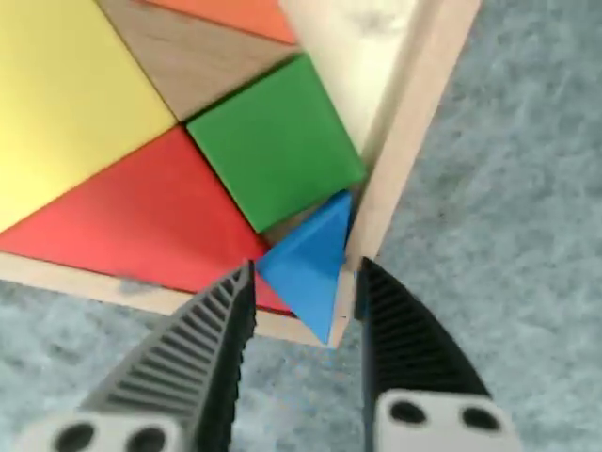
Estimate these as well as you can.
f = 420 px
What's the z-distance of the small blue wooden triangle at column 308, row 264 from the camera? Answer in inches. I'd estimate 4.8 inches.
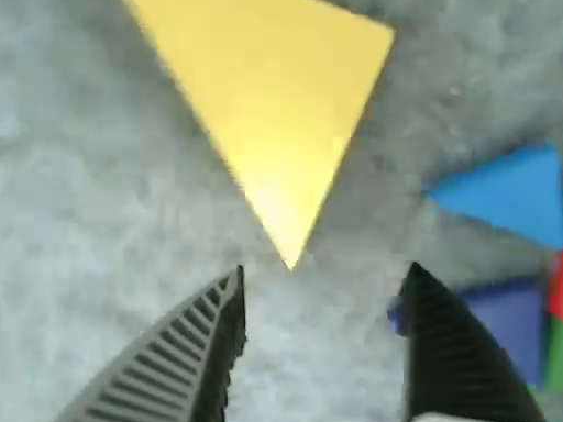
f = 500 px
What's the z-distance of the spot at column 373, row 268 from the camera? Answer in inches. I'd estimate 6.1 inches.
